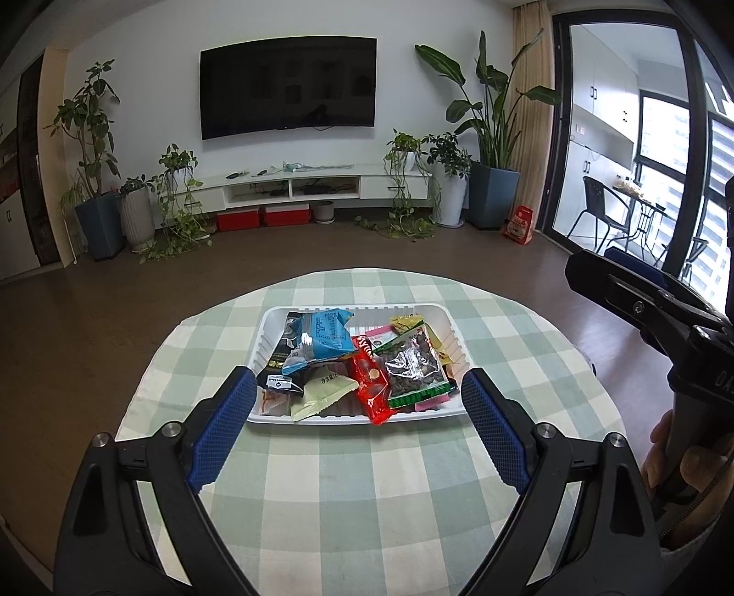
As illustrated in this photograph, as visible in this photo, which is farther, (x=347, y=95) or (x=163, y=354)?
(x=347, y=95)

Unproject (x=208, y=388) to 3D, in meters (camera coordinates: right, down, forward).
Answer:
(-0.193, 0.122, 0.315)

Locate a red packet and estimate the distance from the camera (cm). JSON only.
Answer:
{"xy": [372, 385], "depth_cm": 28.6}

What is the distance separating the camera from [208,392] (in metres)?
0.31

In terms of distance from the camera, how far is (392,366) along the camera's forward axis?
0.29m

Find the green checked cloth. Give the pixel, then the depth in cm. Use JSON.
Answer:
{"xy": [367, 482], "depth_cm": 23.2}

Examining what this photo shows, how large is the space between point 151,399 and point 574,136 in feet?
10.40

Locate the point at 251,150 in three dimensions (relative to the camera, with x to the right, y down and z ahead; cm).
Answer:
(-83.1, -110.9, 189.4)

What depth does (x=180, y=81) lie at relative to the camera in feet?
4.60

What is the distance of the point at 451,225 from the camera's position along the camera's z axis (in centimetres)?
218.5

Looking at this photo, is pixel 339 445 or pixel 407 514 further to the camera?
pixel 339 445

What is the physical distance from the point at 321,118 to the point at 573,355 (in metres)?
2.13

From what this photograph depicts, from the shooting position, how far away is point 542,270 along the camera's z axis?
1686mm

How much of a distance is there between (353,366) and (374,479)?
0.12 meters

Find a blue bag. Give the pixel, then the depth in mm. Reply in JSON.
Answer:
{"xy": [321, 339], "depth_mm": 280}

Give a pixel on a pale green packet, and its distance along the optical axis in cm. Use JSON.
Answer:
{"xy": [321, 390], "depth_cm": 27.9}

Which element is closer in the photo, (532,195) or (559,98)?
(559,98)

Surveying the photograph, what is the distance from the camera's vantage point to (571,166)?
1.89 metres

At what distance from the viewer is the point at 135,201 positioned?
1543 millimetres

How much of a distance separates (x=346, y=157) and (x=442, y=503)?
227.6 centimetres

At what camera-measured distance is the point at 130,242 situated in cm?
170.4

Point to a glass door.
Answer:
(642, 160)

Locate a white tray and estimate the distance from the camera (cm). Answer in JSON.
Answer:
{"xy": [452, 328], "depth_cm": 38.8}
